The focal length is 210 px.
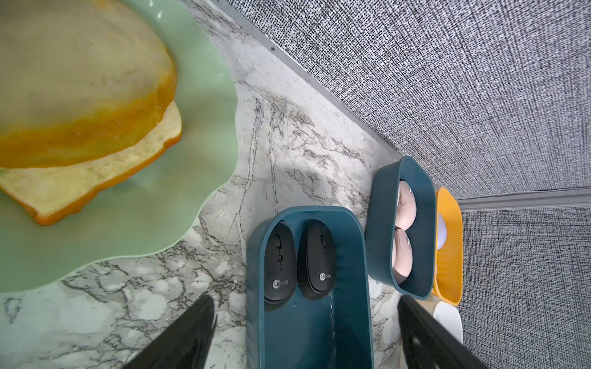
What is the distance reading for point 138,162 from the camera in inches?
6.93

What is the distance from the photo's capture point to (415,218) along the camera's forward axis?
1.520 feet

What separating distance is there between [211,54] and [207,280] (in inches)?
8.34

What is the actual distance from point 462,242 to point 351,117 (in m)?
0.413

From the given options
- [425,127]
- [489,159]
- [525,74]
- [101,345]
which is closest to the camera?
[101,345]

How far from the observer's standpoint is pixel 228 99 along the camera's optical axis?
0.659ft

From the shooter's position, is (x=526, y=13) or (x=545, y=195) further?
(x=545, y=195)

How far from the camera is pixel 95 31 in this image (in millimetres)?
123

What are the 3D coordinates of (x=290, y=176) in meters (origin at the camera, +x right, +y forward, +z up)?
(-0.016, 0.303, 0.015)

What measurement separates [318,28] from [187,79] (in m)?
0.222

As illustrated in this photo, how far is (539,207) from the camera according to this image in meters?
0.617

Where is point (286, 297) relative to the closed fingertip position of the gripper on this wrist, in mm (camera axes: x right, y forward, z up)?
(-17, 141, -67)

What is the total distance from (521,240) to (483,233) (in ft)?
0.291

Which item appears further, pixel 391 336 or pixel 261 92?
pixel 391 336

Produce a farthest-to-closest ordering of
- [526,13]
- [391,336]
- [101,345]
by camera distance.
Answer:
[391,336]
[526,13]
[101,345]

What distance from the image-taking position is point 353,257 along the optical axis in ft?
0.943

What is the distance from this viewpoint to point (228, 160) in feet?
0.641

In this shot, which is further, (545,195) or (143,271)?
(545,195)

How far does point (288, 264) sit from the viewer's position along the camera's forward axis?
248 mm

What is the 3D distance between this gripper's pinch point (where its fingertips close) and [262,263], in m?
0.103

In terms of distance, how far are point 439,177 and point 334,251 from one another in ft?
1.702

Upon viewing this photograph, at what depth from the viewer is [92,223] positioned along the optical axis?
15.3 cm

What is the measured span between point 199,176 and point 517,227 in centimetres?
89.5

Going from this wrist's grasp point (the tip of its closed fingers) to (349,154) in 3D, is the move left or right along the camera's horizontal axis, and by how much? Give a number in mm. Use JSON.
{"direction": "right", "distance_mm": 91}

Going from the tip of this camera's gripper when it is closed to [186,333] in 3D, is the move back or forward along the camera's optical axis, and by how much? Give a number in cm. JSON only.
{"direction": "back", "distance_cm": 2.1}

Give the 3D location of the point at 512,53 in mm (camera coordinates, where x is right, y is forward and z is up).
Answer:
(308, 302, 184)

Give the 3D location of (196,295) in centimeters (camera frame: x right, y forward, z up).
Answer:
(-10.8, 21.3, -10.5)
